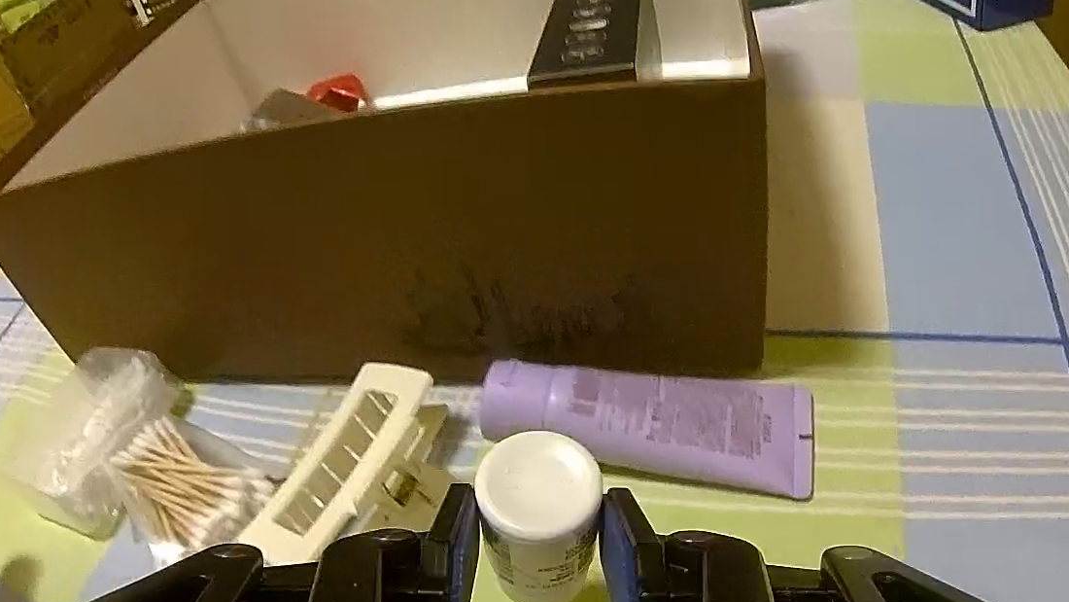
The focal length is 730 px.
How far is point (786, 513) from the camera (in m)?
0.21
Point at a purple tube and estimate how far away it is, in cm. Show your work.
Location: (747, 437)
Edge pixels: (483, 387), (812, 445)
Apparent size = √((812 − 483)² + (445 − 387)²) = 334 px
Real size ≈ 11.1 cm
Depth = focal length × real size / apparent size = 730 × 11.1 / 334 = 24.3 cm
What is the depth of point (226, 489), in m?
0.24
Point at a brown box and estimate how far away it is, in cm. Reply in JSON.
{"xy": [467, 222], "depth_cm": 21.9}
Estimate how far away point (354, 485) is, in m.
0.22
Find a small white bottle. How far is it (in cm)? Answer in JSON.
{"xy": [537, 484], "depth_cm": 13.2}
